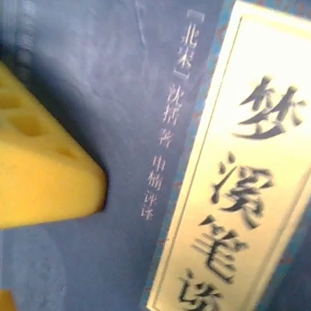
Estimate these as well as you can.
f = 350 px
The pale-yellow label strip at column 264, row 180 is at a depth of 3 inches.
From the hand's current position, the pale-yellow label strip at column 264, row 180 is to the right.
